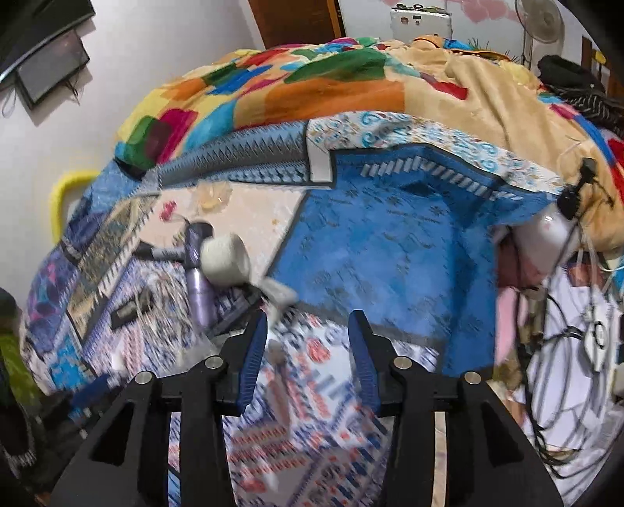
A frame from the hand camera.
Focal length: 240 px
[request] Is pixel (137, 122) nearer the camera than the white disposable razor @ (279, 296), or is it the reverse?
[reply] the white disposable razor @ (279, 296)
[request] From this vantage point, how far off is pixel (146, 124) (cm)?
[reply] 44.5 centimeters
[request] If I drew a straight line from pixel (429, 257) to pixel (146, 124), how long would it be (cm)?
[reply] 66.4 centimeters
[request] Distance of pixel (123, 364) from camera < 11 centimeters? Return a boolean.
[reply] false
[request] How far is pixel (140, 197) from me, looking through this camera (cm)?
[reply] 31.3 centimeters
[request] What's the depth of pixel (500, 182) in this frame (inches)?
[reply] 7.0 inches
